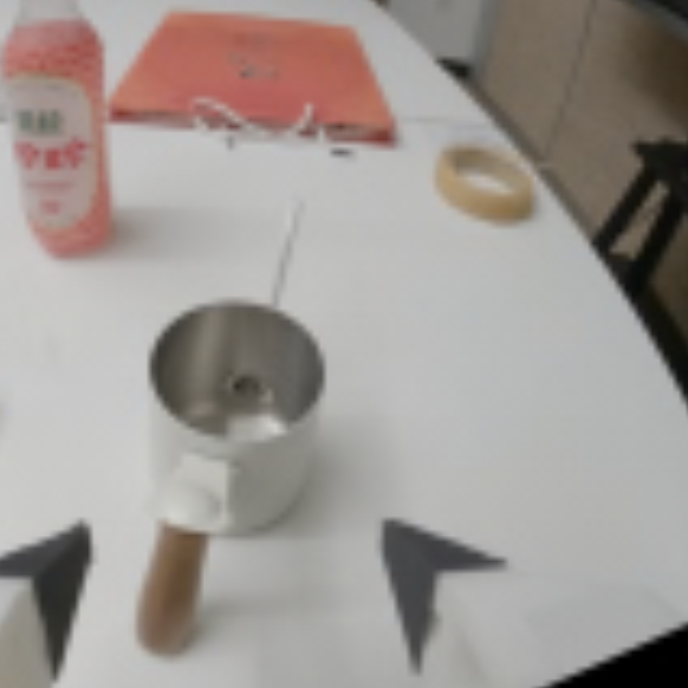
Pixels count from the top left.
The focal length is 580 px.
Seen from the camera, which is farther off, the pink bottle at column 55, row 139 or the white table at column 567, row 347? It's the white table.
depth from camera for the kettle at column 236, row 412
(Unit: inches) The kettle at column 236, row 412 sits about 11.7in away.
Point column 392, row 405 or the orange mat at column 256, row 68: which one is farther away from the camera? The orange mat at column 256, row 68 lies farther out.
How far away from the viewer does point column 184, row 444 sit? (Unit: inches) Point column 184, row 444 sits about 8.3in away.
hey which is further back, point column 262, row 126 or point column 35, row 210 Probably point column 262, row 126.
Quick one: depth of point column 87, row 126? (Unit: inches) Estimated at 11.8in.
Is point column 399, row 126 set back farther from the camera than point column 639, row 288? No.
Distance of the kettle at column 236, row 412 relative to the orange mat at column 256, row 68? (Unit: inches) I get 19.3in.
